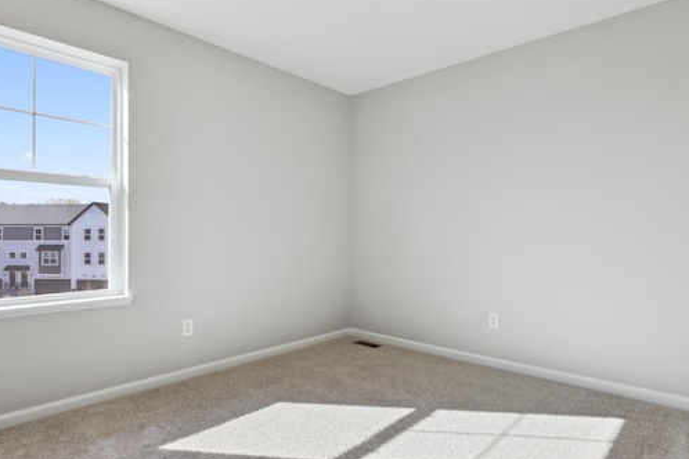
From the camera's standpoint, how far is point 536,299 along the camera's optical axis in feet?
10.4

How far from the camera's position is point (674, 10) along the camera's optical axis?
2.59 meters

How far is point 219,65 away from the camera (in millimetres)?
3481

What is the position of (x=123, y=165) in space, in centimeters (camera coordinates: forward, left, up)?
(300, 146, 42)

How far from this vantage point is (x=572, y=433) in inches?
88.8

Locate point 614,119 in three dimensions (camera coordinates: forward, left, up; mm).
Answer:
(2815, -1809, 733)

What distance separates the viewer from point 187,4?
2860 mm

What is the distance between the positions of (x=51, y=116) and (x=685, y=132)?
12.6 ft

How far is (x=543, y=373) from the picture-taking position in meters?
3.12

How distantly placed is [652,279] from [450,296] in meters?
1.52

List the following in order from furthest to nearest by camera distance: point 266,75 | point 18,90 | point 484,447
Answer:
point 266,75 > point 18,90 > point 484,447

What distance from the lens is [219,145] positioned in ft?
11.4

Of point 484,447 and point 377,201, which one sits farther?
point 377,201

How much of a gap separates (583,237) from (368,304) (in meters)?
2.14

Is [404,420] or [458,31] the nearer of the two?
[404,420]

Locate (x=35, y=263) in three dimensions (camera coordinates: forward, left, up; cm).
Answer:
(271, 184, -21)

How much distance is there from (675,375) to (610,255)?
0.82 metres

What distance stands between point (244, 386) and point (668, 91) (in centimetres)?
338

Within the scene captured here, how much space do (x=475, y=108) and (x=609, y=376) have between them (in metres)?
2.25

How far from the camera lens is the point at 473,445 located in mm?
2163

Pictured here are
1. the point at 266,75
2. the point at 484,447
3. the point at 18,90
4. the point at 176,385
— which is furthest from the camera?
the point at 266,75

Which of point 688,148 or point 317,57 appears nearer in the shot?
point 688,148

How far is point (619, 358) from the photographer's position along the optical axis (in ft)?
9.10
